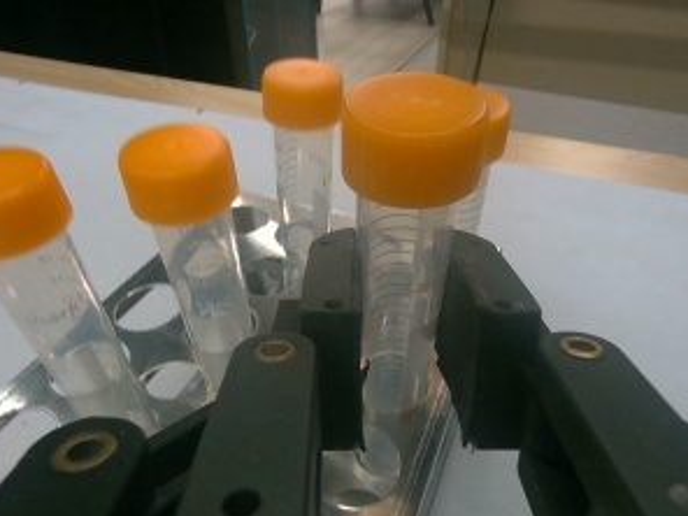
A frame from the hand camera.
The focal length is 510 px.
(1) the depth at the orange screw cap at (x=175, y=159)? Reply in plain English.
Solution: Close to 91 mm.
(2) What's the orange screw cap at (x=175, y=159)'s width? Reply in plain English.
Solution: Just about 19 mm.
